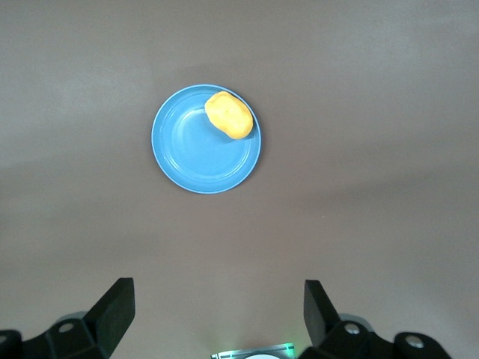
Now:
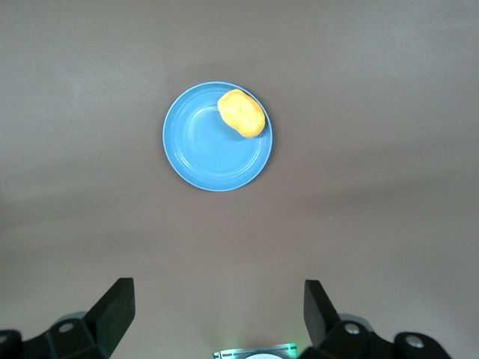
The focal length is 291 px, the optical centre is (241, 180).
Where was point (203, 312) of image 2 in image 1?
[199, 314]
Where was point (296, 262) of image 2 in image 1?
[290, 261]
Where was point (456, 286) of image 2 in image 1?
[450, 281]
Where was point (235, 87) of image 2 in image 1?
[222, 89]
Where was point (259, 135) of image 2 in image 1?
[247, 136]
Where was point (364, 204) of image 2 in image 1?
[356, 202]
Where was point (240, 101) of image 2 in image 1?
[227, 103]
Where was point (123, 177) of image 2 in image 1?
[114, 182]
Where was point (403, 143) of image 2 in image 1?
[392, 140]
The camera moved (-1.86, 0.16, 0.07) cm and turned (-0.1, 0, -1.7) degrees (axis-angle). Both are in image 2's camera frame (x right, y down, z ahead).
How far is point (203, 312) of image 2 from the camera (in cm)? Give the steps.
In image 1: (199, 314)
Lens distortion: small
With the camera's turn undone = (199, 314) rotated by (0.1, 0, 1.7) degrees = (195, 312)
Parallax in x = 195 − 203 = -8 px, too small to triangulate
Depth ≈ 64.7 cm
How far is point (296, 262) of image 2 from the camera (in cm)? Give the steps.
In image 1: (290, 261)
Lens distortion: small
With the camera's turn undone = (290, 261) rotated by (0.1, 0, 1.7) degrees = (288, 262)
Parallax in x = 288 − 296 = -8 px, too small to triangulate
Depth ≈ 61.2 cm
